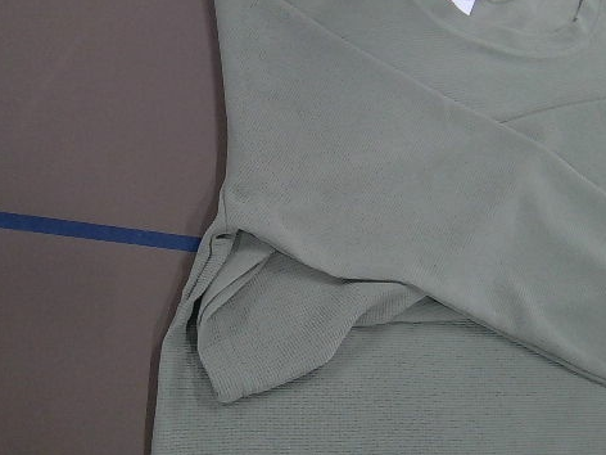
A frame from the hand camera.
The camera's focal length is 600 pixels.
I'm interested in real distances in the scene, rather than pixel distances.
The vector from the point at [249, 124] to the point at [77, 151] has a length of 11.4 cm.
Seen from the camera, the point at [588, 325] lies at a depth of 42.4 cm.
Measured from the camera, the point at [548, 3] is 52.9 cm away.
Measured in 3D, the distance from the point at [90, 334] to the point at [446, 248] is 23.8 cm.
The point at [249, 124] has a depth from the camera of 41.3 cm.
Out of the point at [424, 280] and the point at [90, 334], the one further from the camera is the point at [424, 280].
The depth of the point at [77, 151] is 37.6 cm.
